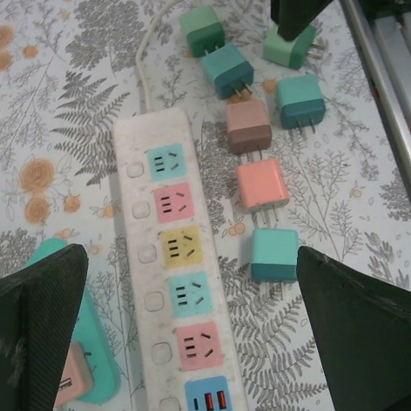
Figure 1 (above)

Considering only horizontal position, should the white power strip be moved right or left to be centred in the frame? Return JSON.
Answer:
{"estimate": "right"}
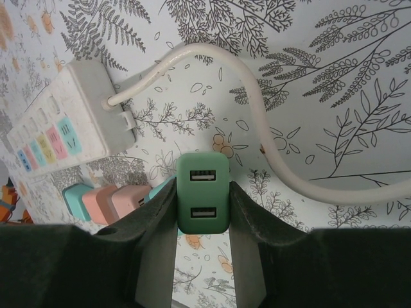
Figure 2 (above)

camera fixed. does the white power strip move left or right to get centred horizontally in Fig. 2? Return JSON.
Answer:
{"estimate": "right"}
